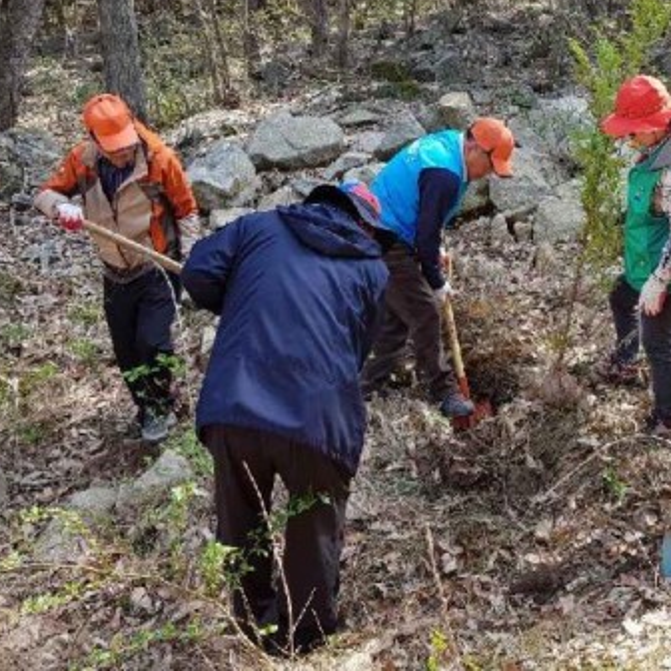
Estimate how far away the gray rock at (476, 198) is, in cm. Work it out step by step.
Opposite edges: (475, 181), (475, 215)
Actual size ≈ 29.2 cm
Size in pixels = 215 - 181 = 34 px
Focal length ≈ 960 px
Depth = focal length · actual size / size in pixels = 960 · 29.2 / 34 = 824.5 cm
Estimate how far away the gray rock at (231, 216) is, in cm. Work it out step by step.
Opposite edges: (209, 229), (251, 208)
Actual size ≈ 40.1 cm
Size in pixels = √((251 - 209)² + (229 - 208)²) = 47 px
Depth = focal length · actual size / size in pixels = 960 · 40.1 / 47 = 819.1 cm
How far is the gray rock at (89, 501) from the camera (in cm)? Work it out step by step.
Opposite edges: (66, 501), (117, 501)
Actual size ≈ 25.9 cm
Size in pixels = 117 - 66 = 51 px
Depth = focal length · actual size / size in pixels = 960 · 25.9 / 51 = 487.5 cm
